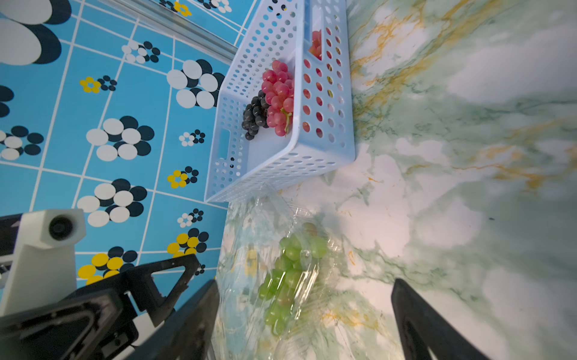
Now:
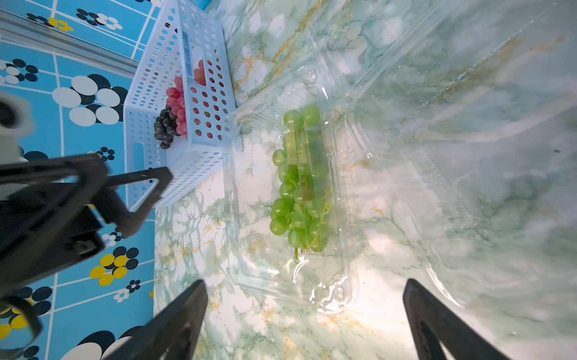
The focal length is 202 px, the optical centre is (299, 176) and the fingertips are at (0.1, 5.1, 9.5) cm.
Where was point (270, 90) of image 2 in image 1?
[433, 69]
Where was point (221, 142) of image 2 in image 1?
[331, 145]
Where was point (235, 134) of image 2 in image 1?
[347, 135]
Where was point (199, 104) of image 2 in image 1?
[311, 84]
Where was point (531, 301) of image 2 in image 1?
out of view
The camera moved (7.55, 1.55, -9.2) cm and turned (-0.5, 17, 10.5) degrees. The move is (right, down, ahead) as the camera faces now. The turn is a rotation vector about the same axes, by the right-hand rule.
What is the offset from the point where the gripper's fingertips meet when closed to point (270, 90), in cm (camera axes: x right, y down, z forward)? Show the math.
Match in image 1: (433, 69)
Lens distortion: small
Corrected for the turn = (433, 69) rotated by (0.5, -17, -10.5) degrees = (341, 65)
Parallax in x = 341 - 270 = 71 px
Pixels from centre = 341 - 299 = 42 px
Depth = (focal length × move right - pixels from centre × move ahead) / parallax = (202 × 7.55 - 42 × (-9.2)) / 71 = (1525.1 - (-386.4)) / 71 = 1911.5 / 71 = 26.9 cm
Right of the camera ≈ -3.8 cm
Down from the camera ≈ -10.7 cm
From the fingertips = (right, down, depth) - fingertips = (-3.8, -10.7, 26.9) - (0.1, 5.1, 9.5) = (-3.9, -15.8, 17.4) cm
Would the fingertips close on that exact spot? no
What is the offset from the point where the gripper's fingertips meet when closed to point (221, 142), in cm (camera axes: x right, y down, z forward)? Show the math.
Match in image 1: (331, 145)
Lens distortion: small
Corrected for the turn = (331, 145) rotated by (0.5, -17, -10.5) degrees = (265, 143)
Parallax in x = 265 - 221 = 44 px
Pixels from centre = 265 - 299 = -34 px
Depth = (focal length × move right - pixels from centre × move ahead) / parallax = (202 × 7.55 - (-34) × (-9.2)) / 44 = (1525.1 - 312.8) / 44 = 1212.3 / 44 = 27.6 cm
Right of the camera ≈ -10.8 cm
Down from the camera ≈ -4.4 cm
From the fingertips = (right, down, depth) - fingertips = (-10.8, -4.4, 27.6) - (0.1, 5.1, 9.5) = (-10.9, -9.5, 18.1) cm
Would the fingertips close on that exact spot? no
